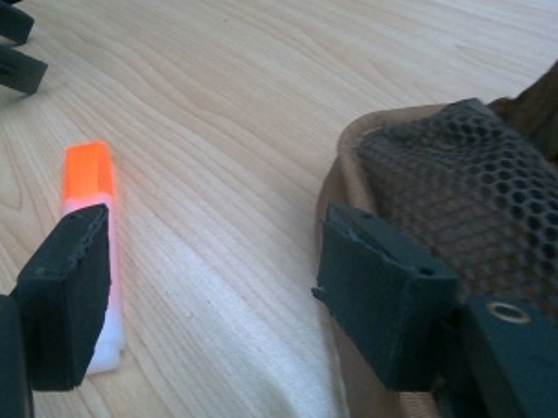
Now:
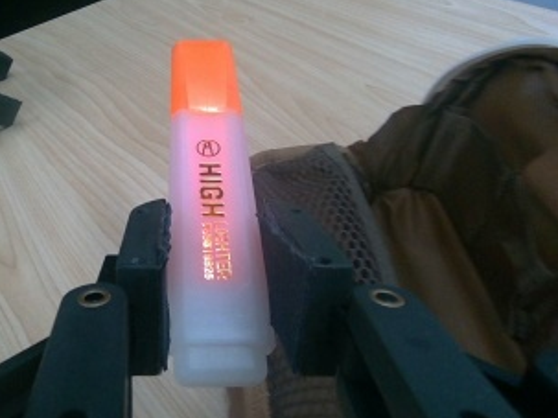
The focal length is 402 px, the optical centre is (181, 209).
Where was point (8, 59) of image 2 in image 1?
[29, 19]
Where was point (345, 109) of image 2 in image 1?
[435, 73]
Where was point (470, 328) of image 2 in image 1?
out of view
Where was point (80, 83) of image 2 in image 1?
[112, 47]
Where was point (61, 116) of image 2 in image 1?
[93, 83]
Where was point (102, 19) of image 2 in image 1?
out of view
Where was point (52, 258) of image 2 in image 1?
hidden
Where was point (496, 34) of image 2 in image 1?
out of view
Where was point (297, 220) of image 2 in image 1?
on the gripper
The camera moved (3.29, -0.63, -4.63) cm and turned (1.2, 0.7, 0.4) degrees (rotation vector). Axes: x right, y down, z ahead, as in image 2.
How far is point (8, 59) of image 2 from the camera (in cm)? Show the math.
Match in image 1: (29, 19)
Lens distortion: small
Corrected for the turn = (29, 19) rotated by (-1.2, -0.7, -0.4) degrees = (24, 29)
Shift in y = 29 - 59 = -30 px
Pixels from centre = 29 - 209 = -180 px
Depth = (focal length · move down - pixels from centre · move ahead) / shift = (402 · (-0.63) - (-180) · (-4.63)) / (-30) = (-253.26 - 833.4) / (-30) = -1086.66 / (-30) = 36.2 cm
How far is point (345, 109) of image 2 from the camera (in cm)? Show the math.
Match in image 1: (435, 73)
Lens distortion: small
Corrected for the turn = (435, 73) rotated by (-1.2, -0.7, -0.4) degrees = (426, 82)
Shift in x = 426 - 345 = 81 px
Pixels from centre = 426 - 181 = 245 px
Depth = (focal length · move right - pixels from centre · move ahead) / shift = (402 · 3.29 - 245 · (-4.63)) / 81 = (1322.58 - (-1134.35)) / 81 = 2456.93 / 81 = 30.3 cm
